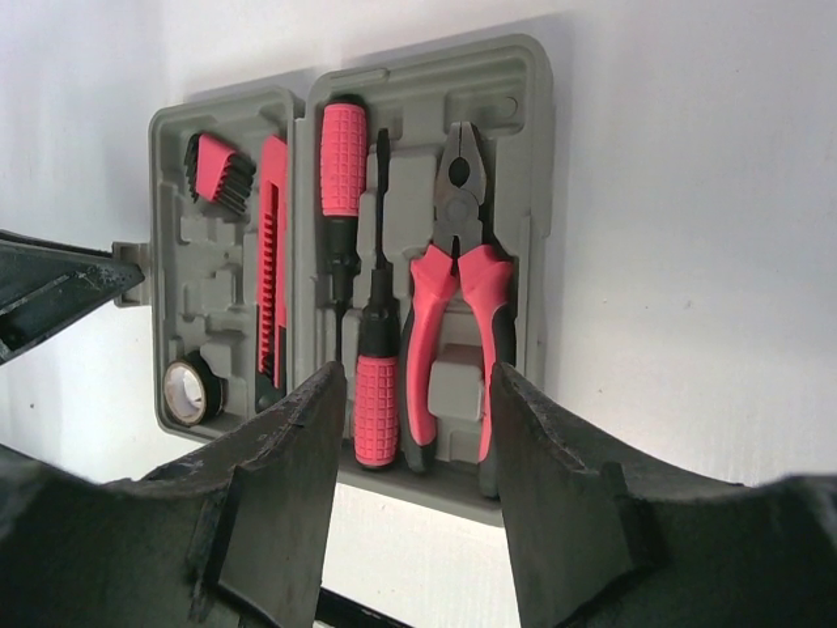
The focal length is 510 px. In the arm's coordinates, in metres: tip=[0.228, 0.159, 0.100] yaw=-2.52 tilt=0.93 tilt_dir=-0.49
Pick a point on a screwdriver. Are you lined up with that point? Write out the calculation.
Screwdriver: at (375, 404)
Going straight down, the gripper lands at: (504, 341)
Offset right in the image: about -0.062 m
Offset up in the image: about -0.035 m
Image right, in the arm's axes = (cos(yaw), sin(yaw)) = (cos(-2.52), sin(-2.52)) = (-0.813, -0.582)
Image up, in the arm's axes = (-sin(yaw), cos(yaw)) = (0.582, -0.813)
Move = offset right * image right + offset up * image up = -0.062 * (-0.813, -0.582) + (-0.035) * (0.582, -0.813) = (0.030, 0.065) m
Target = tip + move = (0.228, 0.159) + (0.030, 0.065) = (0.258, 0.224) m
Distance to move = sqrt(0.030^2 + 0.065^2) = 0.072 m
Lined up (within 0.02 m)? 0.072 >= 0.02, so no
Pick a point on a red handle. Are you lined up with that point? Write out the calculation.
Red handle: at (341, 151)
Going straight down, the gripper lands at: (504, 341)
Offset right in the image: about -0.083 m
Offset up in the image: about 0.085 m
Image right, in the arm's axes = (cos(yaw), sin(yaw)) = (cos(-2.52), sin(-2.52)) = (-0.813, -0.582)
Image up, in the arm's axes = (-sin(yaw), cos(yaw)) = (0.582, -0.813)
Move = offset right * image right + offset up * image up = -0.083 * (-0.813, -0.582) + 0.085 * (0.582, -0.813) = (0.117, -0.021) m
Target = tip + move = (0.228, 0.159) + (0.117, -0.021) = (0.345, 0.138) m
Distance to move = sqrt(0.117^2 + (-0.021)^2) = 0.119 m
Lined up (within 0.02 m)? 0.119 >= 0.02, so no
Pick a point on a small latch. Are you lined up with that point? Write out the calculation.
Small latch: at (128, 251)
Going straight down, the gripper lands at: (504, 341)
Offset right in the image: about -0.245 m
Offset up in the image: about 0.039 m
Image right, in the arm's axes = (cos(yaw), sin(yaw)) = (cos(-2.52), sin(-2.52)) = (-0.813, -0.582)
Image up, in the arm's axes = (-sin(yaw), cos(yaw)) = (0.582, -0.813)
Move = offset right * image right + offset up * image up = -0.245 * (-0.813, -0.582) + 0.039 * (0.582, -0.813) = (0.222, 0.111) m
Target = tip + move = (0.228, 0.159) + (0.222, 0.111) = (0.450, 0.270) m
Distance to move = sqrt(0.222^2 + 0.111^2) = 0.248 m
Lined up (within 0.02 m)? 0.248 >= 0.02, so no
